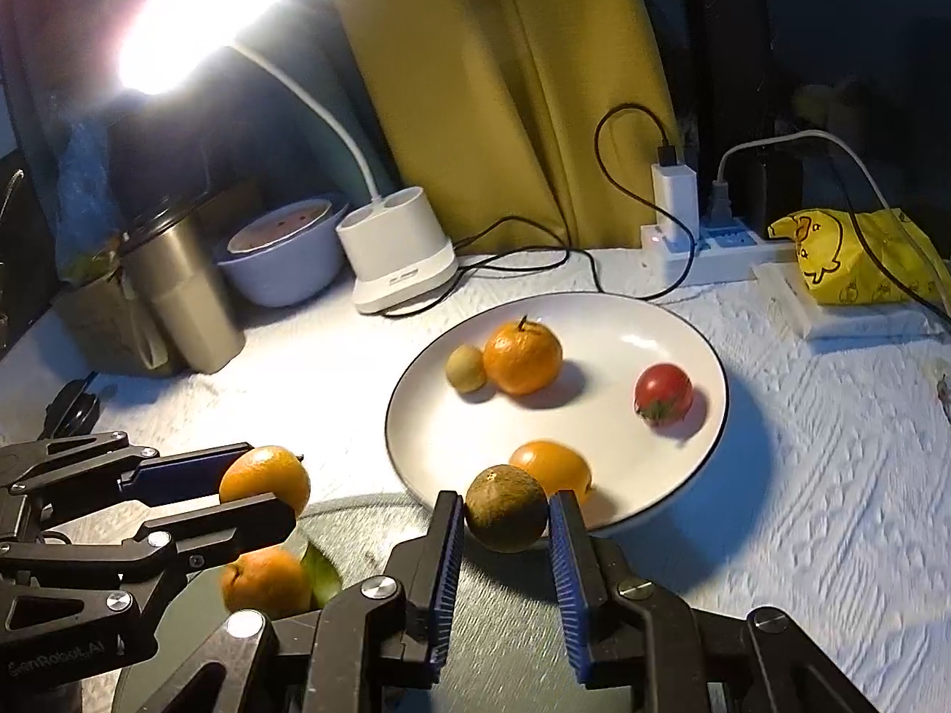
> Shove the steel cup toward the orange fruit located at (551, 465): does it go right or left in this picture?
right
> Scanning the image right to left, which of the red tomato located at (664, 392) or the small green fruit located at (466, 369) would the arm reach last?
the small green fruit
> Taking x to grow rightward, would the offset dx = x_object - x_centre for the steel cup be positive or negative?
negative
> Does the right side of the frame lie nearer to the power strip than the left side does?
yes
> Which wording, closer to or farther from, turns 'the steel cup is ___ the lens than the red tomato located at (664, 392)' into an incorrect statement?
closer to
> If a ripple spread out evenly in all directions from the camera, which object would it pass first, the brown-green fruit located at (506, 507) or the steel cup?
the brown-green fruit
